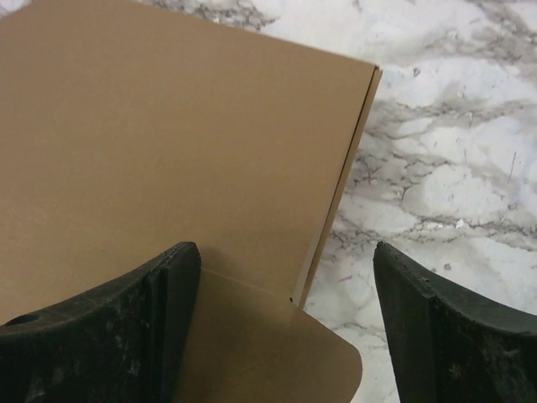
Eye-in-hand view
Q1. Quick check: fingertips to the box at [151, 129], along the approach axis, how far (centimetres)? Tell me briefly.
A1. Around 7.9 centimetres forward.

Q2. Compute the lateral displacement of the box at [151, 129] from the center of the fingertips. Measure in centimetres. Tell me briefly.
A2. Probably 7.6 centimetres to the left.

